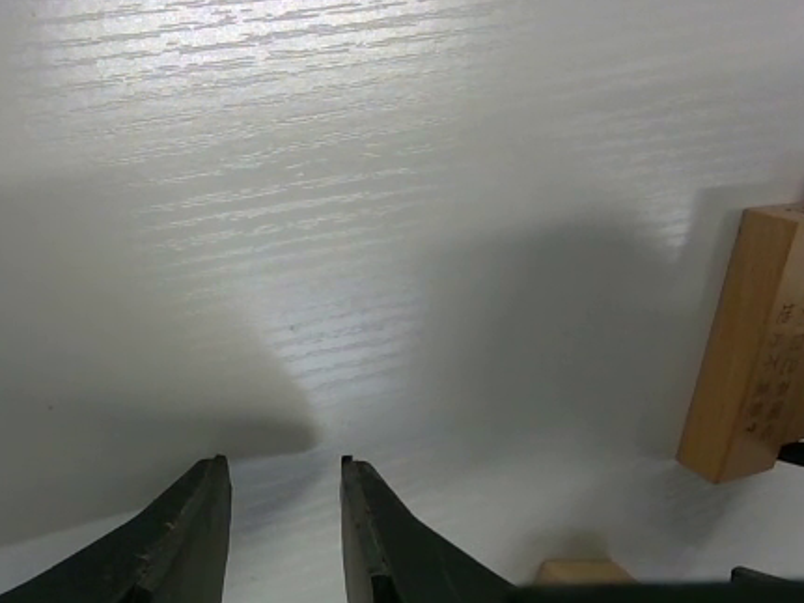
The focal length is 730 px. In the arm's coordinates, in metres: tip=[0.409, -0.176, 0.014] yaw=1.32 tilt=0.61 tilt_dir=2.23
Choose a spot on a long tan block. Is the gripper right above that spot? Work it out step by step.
Long tan block: pixel (788, 260)
Going straight down, the gripper lands at: (268, 459)
Error right in the picture ≈ 0.129 m
Error up in the picture ≈ 0.033 m
Picture right, in the arm's axes = (cos(yaw), sin(yaw)) = (cos(1.32), sin(1.32)) = (0.248, 0.969)
Picture up, in the arm's axes = (-sin(yaw), cos(yaw)) = (-0.969, 0.248)
Move = error right * picture right + error up * picture up = 0.129 * (0.248, 0.969) + 0.033 * (-0.969, 0.248) = (0.000, 0.133) m
New position = tip + move = (0.409, -0.176) + (0.000, 0.133) = (0.409, -0.043) m
Length of the move = sqrt(0.000^2 + 0.133^2) = 0.133 m
Lined up (within 0.02 m)? 0.133 >= 0.02, so no
